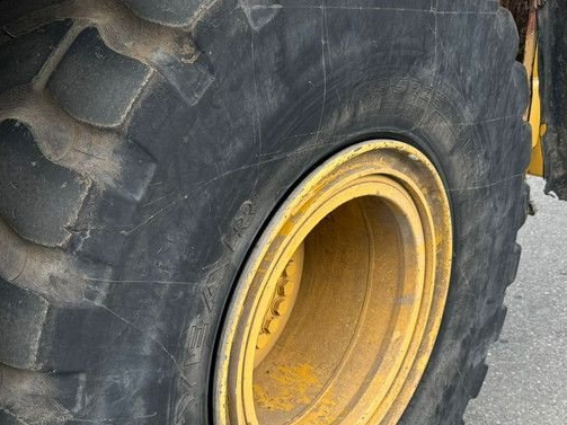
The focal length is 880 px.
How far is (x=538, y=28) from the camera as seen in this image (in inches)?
109

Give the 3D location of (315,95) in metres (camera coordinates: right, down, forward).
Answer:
(0.05, -0.21, 1.59)

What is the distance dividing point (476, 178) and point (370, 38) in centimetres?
63

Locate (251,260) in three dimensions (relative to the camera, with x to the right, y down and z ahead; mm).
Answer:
(-57, 86, 1566)

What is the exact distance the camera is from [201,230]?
1.43 metres

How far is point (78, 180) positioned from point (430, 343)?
125cm

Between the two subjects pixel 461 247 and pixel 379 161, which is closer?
pixel 379 161

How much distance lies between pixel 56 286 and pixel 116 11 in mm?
428

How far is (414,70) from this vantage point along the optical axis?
6.02 ft

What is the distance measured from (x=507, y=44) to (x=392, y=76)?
1.58 feet

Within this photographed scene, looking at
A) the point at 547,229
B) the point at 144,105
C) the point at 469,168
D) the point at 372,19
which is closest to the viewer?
the point at 144,105

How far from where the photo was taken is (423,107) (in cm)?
191

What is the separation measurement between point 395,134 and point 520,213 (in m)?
0.71

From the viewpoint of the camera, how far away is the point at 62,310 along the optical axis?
124 cm

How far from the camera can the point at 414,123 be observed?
1.91m

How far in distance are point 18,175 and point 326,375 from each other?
3.84ft

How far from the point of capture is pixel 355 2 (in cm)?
161

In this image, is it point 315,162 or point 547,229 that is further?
point 547,229

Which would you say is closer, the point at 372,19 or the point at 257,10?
the point at 257,10

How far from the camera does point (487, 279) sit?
2.38 m

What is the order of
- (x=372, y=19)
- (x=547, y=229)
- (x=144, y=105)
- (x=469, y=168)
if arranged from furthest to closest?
(x=547, y=229), (x=469, y=168), (x=372, y=19), (x=144, y=105)

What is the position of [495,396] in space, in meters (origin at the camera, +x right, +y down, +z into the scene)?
(0.75, 0.65, 3.15)

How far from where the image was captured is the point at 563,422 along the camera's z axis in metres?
3.01
